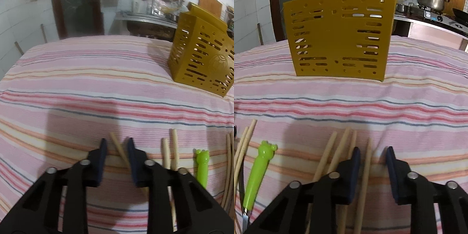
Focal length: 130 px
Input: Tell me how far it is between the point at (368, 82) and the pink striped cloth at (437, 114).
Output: about 10.7 cm
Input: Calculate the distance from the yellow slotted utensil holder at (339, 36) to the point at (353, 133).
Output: about 12.3 cm
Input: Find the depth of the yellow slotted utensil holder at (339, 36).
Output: about 15.2 cm
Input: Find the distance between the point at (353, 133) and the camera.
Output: about 13.6 cm
